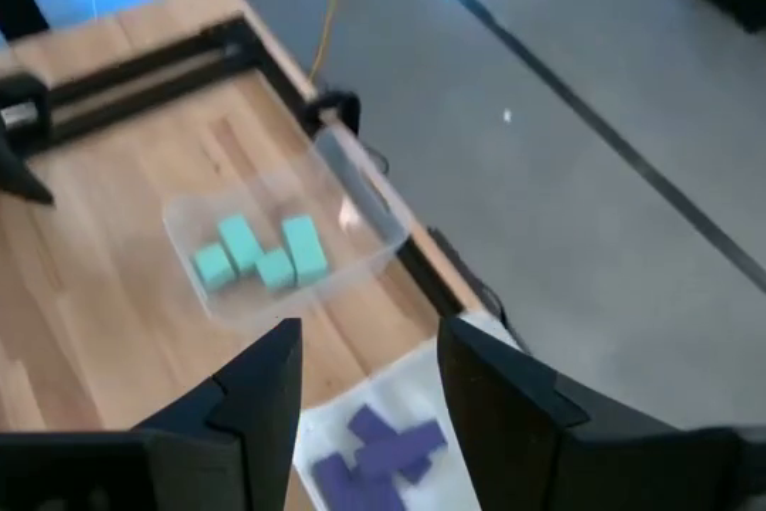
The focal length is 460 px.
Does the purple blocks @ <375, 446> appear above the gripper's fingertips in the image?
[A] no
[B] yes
[A]

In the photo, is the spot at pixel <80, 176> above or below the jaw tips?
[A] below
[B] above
[B]

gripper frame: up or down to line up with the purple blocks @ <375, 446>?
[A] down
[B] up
[A]

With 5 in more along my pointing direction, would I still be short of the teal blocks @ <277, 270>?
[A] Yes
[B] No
[A]

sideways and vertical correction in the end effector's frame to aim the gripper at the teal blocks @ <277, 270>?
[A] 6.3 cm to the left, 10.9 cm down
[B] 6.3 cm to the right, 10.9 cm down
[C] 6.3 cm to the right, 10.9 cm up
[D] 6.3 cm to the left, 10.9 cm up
[A]

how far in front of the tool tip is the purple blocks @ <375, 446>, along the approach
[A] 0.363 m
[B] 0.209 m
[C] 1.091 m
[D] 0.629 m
[B]

